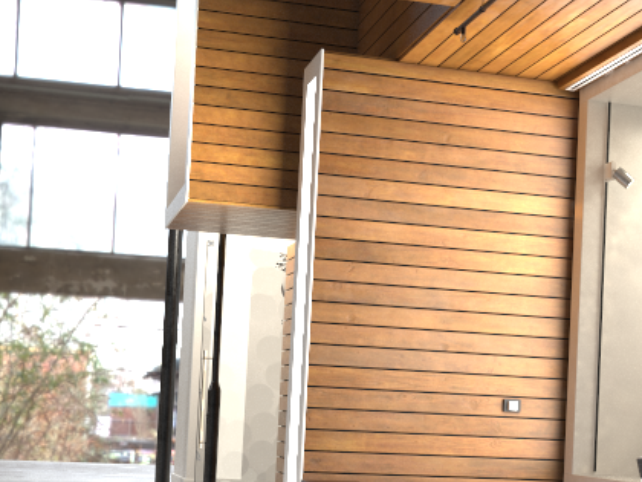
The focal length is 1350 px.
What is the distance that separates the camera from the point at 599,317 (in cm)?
870

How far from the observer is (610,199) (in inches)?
348

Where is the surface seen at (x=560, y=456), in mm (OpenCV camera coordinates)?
(1572, 1415, 8748)

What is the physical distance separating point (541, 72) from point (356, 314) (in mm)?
1989

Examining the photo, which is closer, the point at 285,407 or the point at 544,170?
the point at 544,170

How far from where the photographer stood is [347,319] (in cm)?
856

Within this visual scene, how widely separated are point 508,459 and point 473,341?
803mm

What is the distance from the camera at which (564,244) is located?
29.3 ft

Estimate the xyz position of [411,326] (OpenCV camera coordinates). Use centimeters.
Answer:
(58, 55, 864)

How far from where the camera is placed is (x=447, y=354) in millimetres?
8674

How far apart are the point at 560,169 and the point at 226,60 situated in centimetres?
252

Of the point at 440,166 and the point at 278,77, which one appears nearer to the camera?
the point at 440,166

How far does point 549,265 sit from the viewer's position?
8887 millimetres

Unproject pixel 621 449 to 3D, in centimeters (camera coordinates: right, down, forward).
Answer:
(196, 135, 865)

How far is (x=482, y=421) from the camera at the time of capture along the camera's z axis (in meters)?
8.67

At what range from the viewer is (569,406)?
8715 millimetres

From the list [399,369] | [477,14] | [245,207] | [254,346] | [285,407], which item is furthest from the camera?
[254,346]

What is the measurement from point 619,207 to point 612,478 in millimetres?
1813

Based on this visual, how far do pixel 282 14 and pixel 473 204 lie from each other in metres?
2.16

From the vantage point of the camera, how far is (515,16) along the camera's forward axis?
25.2 feet

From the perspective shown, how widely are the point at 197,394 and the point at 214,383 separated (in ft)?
4.60

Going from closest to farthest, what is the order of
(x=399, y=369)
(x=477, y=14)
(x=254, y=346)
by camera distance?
(x=477, y=14)
(x=399, y=369)
(x=254, y=346)

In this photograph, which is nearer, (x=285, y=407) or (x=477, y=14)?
(x=477, y=14)
